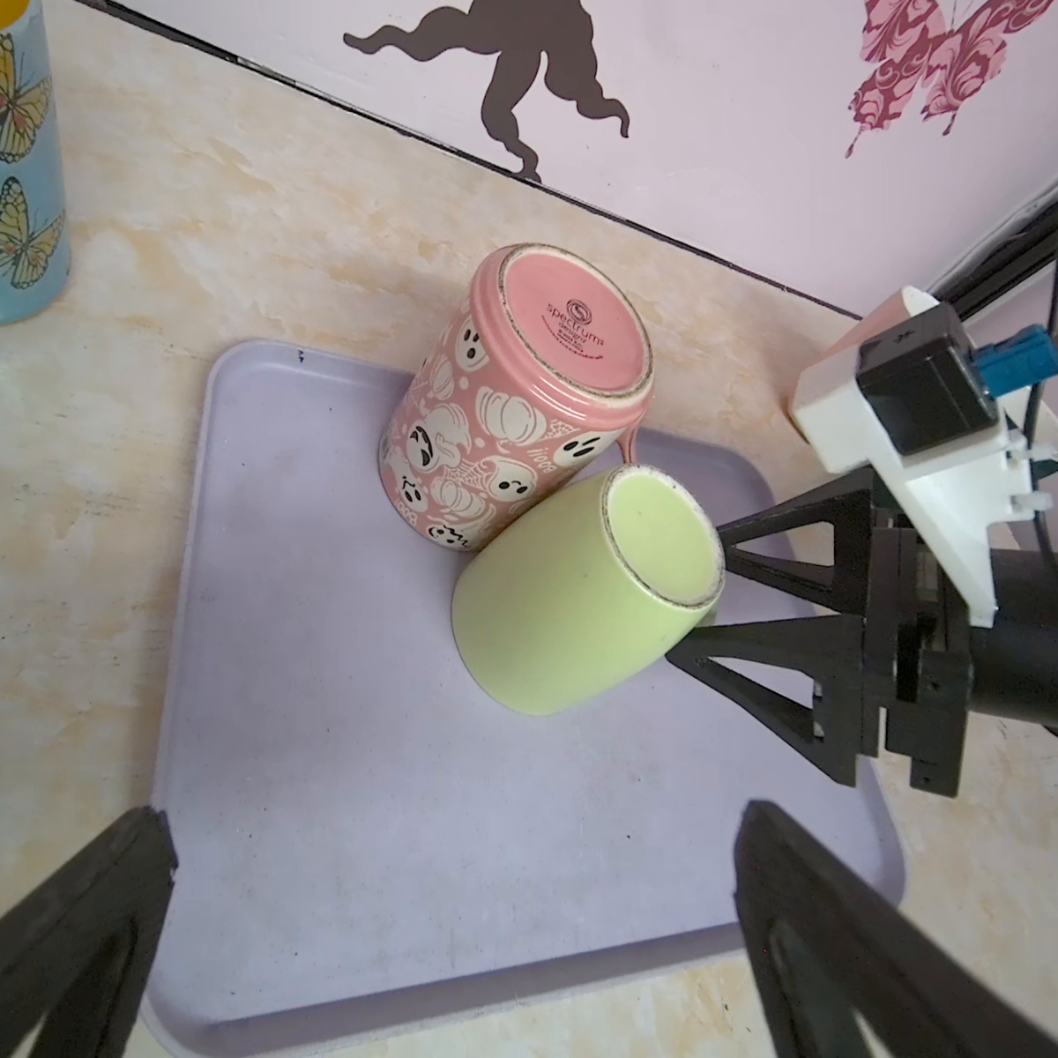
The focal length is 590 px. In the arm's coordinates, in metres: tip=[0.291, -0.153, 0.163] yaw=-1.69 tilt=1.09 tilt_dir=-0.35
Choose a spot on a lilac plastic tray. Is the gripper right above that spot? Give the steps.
Lilac plastic tray: pixel (324, 826)
Going straight down, the gripper lands at: (278, 880)
Gap right in the picture ≈ 0.014 m
Gap up in the picture ≈ 0.017 m
Picture right, in the arm's axes = (cos(yaw), sin(yaw)) = (cos(-1.69), sin(-1.69)) = (-0.119, -0.993)
Picture up, in the arm's axes = (-sin(yaw), cos(yaw)) = (0.993, -0.119)
Move = gap right × picture right + gap up × picture up = 0.014 × (-0.119, -0.993) + 0.017 × (0.993, -0.119) = (0.015, -0.016) m
New position = tip + move = (0.291, -0.153) + (0.015, -0.016) = (0.306, -0.169) m
Length of the move = √(0.015² + (-0.016)²) = 0.022 m
Lined up (within 0.02 m)? 0.022 ≥ 0.02, so no
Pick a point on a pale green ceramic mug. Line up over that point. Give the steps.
Pale green ceramic mug: pixel (579, 597)
Going straight down, the gripper lands at: (278, 880)
Gap right in the picture ≈ 0.083 m
Gap up in the picture ≈ 0.084 m
Picture right, in the arm's axes = (cos(yaw), sin(yaw)) = (cos(-1.69), sin(-1.69)) = (-0.119, -0.993)
Picture up, in the arm's axes = (-sin(yaw), cos(yaw)) = (0.993, -0.119)
Move = gap right × picture right + gap up × picture up = 0.083 × (-0.119, -0.993) + 0.084 × (0.993, -0.119) = (0.074, -0.092) m
New position = tip + move = (0.291, -0.153) + (0.074, -0.092) = (0.365, -0.245) m
Length of the move = √(0.074² + (-0.092)²) = 0.118 m
Lined up to begin with (within 0.02 m)? 0.118 ≥ 0.02, so no
